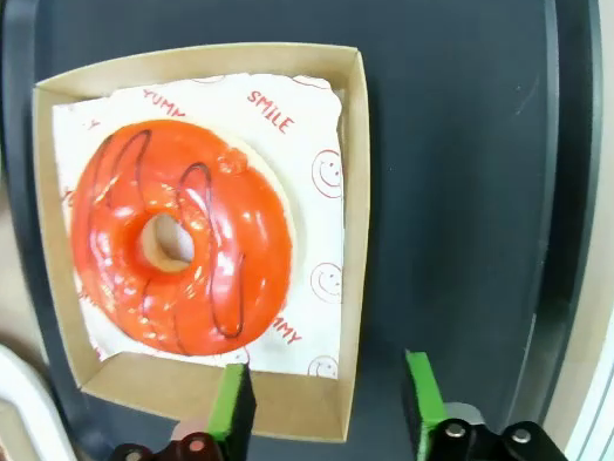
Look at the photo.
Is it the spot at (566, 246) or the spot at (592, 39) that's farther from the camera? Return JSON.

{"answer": "spot at (566, 246)"}

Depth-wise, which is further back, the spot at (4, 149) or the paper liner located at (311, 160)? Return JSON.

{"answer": "spot at (4, 149)"}

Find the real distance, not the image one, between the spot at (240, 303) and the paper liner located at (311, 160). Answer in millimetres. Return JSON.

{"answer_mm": 56}

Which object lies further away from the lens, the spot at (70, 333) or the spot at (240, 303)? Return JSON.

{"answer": "spot at (70, 333)"}

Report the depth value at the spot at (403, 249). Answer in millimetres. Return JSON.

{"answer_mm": 164}

